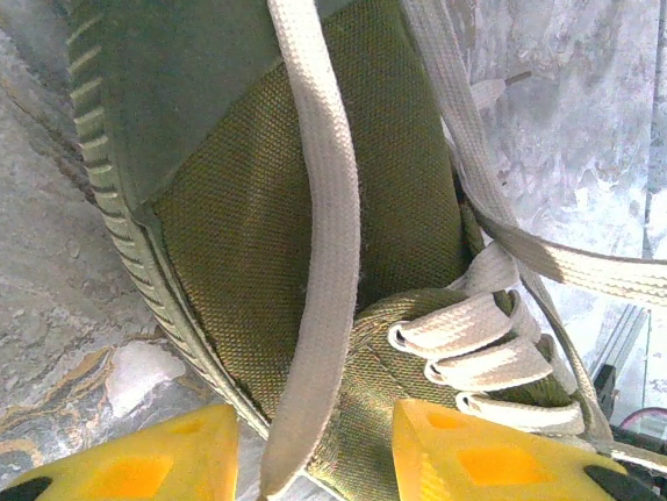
[INFO] the olive shoe at column 217, row 242 depth estimate (cm): 9.2
[INFO] L/R of the olive shoe at column 217, row 242 w.r.t. gripper: left
